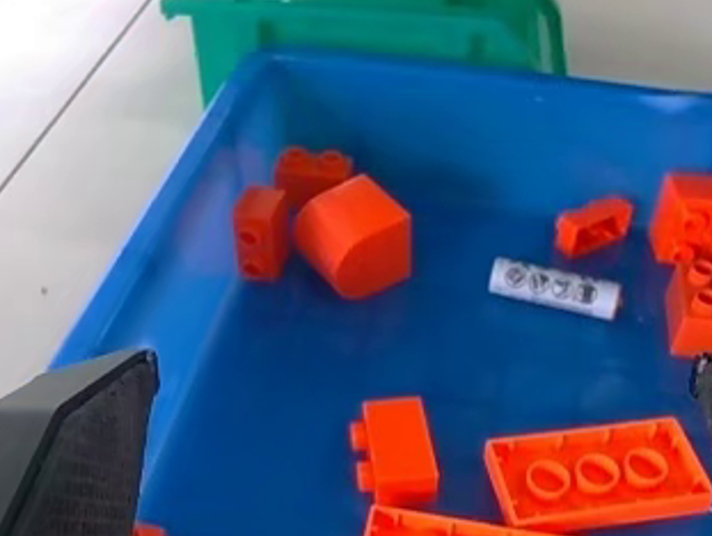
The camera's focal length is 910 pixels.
The spot at pixel (312, 280) — depth? Answer in a sentence.
=> The camera is separated from the spot at pixel (312, 280) by 13.0 inches.
How far off is the spot at pixel (649, 367) from whoever took this picture? Answer in a sentence.
=> As far as I can tell, the spot at pixel (649, 367) is 11.8 inches from the camera.
Estimate how far from the lens the spot at pixel (46, 92) is. Answer in a sentence.
=> The spot at pixel (46, 92) lies at roughly 18.0 inches from the camera.
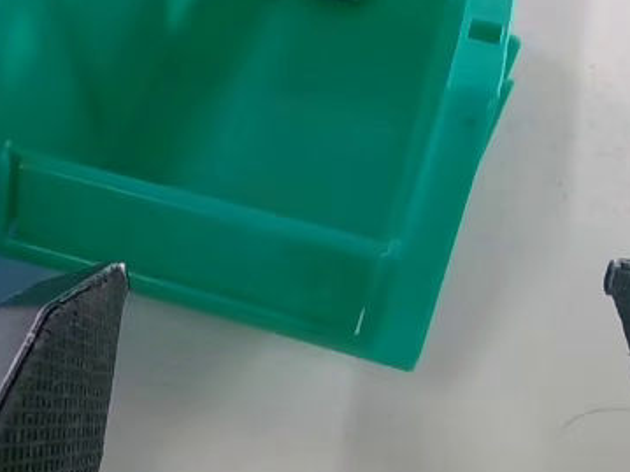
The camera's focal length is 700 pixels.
The spot at pixel (522, 379) — depth? Answer in a sentence.
=> The camera is separated from the spot at pixel (522, 379) by 7.2 inches.
How far off is the spot at pixel (478, 357) from whoever took this picture? Answer in a sentence.
=> As far as I can tell, the spot at pixel (478, 357) is 7.3 inches from the camera.
Estimate how far from the lens the spot at pixel (457, 144) is. Answer in a sentence.
=> The spot at pixel (457, 144) lies at roughly 6.0 inches from the camera.
